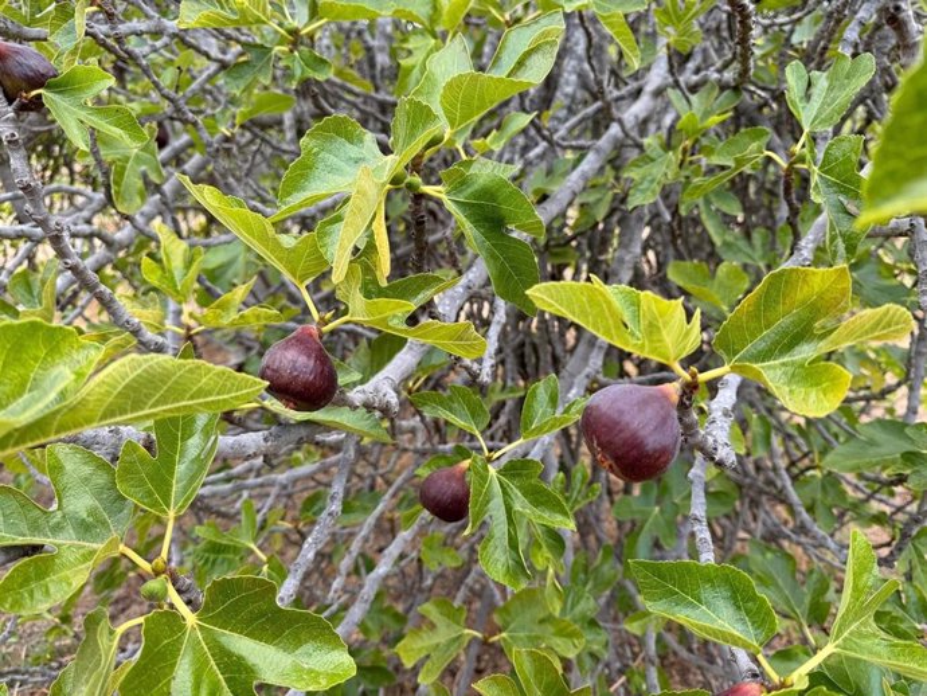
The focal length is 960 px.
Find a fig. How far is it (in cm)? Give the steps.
Position in the image: (633, 430)
Opposite edges: (587, 403), (675, 454)
Apparent span = √((675 - 587)² + (454 - 403)²) = 102 px
True span ≈ 4.5 cm
Distance = focal length · true span / apparent span = 960 · 4.5 / 102 = 42.4 cm
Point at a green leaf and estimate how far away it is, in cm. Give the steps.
Position in the image: (802, 335)
Opposite edges: (722, 355), (906, 311)
Apparent span = √((906 - 722)² + (355 - 311)²) = 189 px
True span ≈ 8.0 cm
Distance = focal length · true span / apparent span = 960 · 8.0 / 189 = 40.6 cm
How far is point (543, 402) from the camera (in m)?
0.575
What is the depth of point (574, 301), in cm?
37.7
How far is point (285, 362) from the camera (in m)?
0.448
